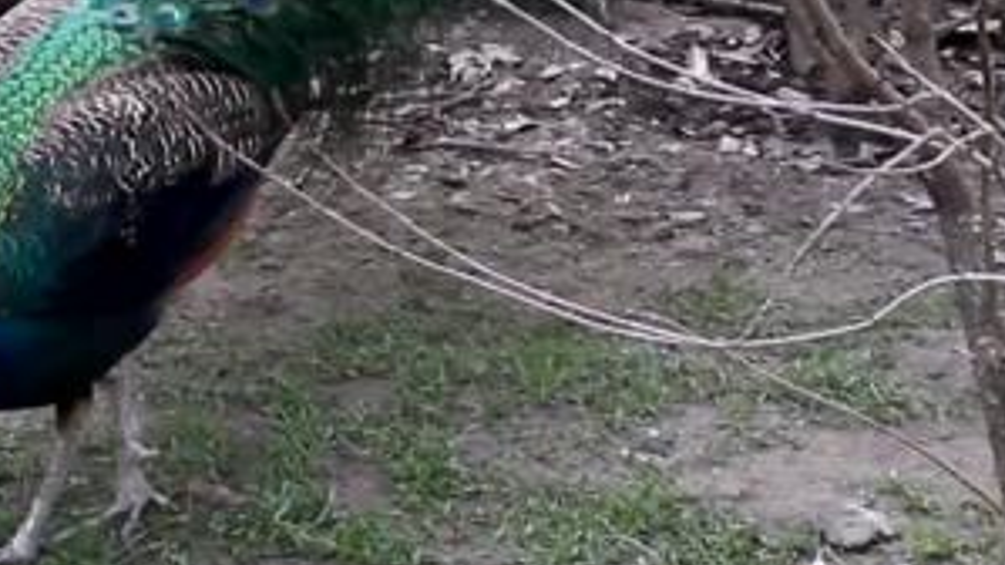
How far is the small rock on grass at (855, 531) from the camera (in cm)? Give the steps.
Opposite edges: (821, 529), (899, 530)
Real span ≈ 11.5 cm
Span in pixels = √((899 - 821)² + (530 - 529)²) = 78 px
Focal length ≈ 2720 px
Distance from the camera = focal length × real span / span in pixels = 2720 × 11.5 / 78 = 401.0 cm
